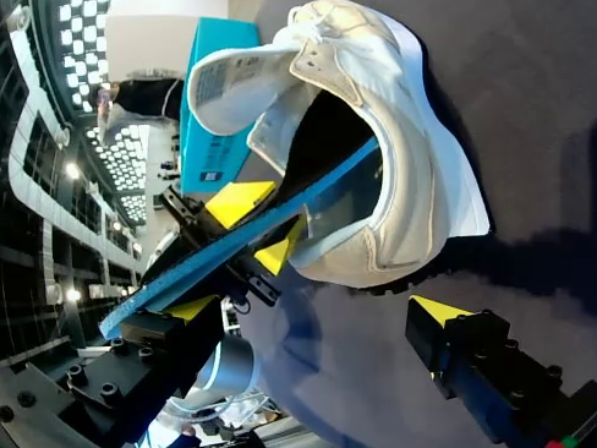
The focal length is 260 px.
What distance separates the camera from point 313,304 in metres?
0.361

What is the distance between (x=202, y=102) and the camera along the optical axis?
0.462 feet

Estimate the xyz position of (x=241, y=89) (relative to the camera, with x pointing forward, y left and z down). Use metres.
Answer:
(0.145, 0.037, -0.084)

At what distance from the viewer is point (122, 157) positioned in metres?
5.737

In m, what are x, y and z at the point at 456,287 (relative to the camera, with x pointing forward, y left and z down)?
(0.166, -0.119, 0.050)

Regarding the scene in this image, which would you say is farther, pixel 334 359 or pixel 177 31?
pixel 177 31

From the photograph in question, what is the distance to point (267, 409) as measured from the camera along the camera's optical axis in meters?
3.206

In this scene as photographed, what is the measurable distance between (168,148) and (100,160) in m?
2.101

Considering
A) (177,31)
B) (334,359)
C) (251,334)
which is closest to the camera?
(334,359)

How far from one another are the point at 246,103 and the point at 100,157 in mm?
7752

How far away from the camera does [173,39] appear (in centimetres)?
361.6

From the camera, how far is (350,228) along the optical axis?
0.385 feet

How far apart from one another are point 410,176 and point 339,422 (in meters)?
0.419

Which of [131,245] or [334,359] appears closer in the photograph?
[334,359]

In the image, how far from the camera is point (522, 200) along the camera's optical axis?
11.5 centimetres

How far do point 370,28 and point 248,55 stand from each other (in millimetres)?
102

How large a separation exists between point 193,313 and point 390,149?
114 millimetres

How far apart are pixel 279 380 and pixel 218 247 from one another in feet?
1.907

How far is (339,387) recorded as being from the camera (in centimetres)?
32.4

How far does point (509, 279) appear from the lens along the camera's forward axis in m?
0.127

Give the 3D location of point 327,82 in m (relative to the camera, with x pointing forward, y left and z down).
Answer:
(0.118, -0.014, -0.073)

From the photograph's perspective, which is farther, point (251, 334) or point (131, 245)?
point (131, 245)

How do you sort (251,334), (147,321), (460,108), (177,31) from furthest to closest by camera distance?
(177,31) > (251,334) > (460,108) > (147,321)
